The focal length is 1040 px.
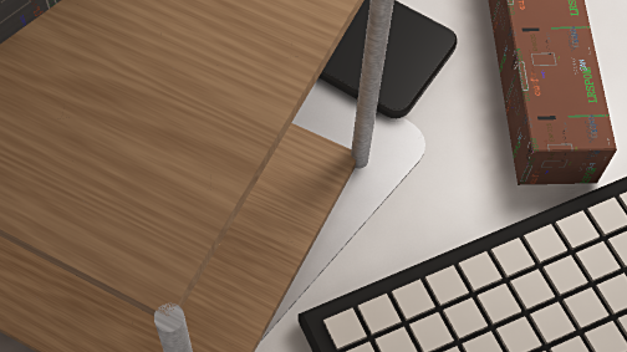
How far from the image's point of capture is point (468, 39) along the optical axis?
2.045ft

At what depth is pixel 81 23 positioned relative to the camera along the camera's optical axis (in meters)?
0.397

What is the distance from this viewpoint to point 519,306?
20.97 inches

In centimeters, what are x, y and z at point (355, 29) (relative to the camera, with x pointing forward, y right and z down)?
(61.2, 2.5, -8.7)

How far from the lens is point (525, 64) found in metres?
0.569

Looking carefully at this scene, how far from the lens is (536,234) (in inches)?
21.57

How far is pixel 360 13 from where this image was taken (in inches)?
24.29

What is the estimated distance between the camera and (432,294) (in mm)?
534

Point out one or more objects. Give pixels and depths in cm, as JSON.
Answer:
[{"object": "keyboard", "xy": [580, 316], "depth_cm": 52.8}, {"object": "box", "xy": [544, 42], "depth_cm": 57.6}]

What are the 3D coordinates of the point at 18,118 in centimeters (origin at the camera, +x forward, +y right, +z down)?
(37.6, -10.9, -2.1)

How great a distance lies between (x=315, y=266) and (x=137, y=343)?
10.2 centimetres

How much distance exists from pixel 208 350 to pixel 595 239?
0.207 meters

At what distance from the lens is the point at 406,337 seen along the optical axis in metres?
0.520

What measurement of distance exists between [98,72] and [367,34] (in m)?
0.136
